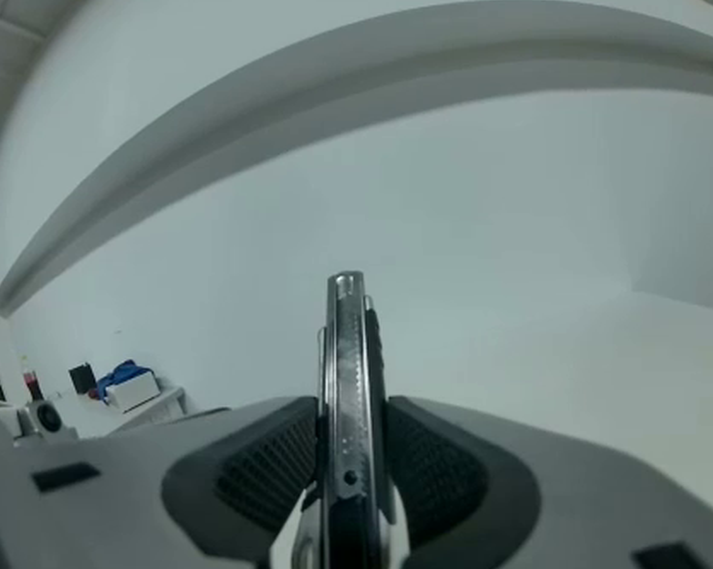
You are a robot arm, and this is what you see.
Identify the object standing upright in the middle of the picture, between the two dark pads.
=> It looks like a utility knife with a metal body.
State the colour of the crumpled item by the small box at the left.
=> The crumpled item is blue.
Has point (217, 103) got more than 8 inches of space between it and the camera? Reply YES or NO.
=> YES
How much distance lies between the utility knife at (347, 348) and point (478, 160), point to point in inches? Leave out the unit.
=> 22.9
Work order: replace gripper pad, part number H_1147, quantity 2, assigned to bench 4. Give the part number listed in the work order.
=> H_1147
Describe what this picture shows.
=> A gripper with dark textured pads holds a slim metallic tool that looks like a utility knife, in front of plain pale surfaces with a few items at the left.
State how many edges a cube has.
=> 12 edges
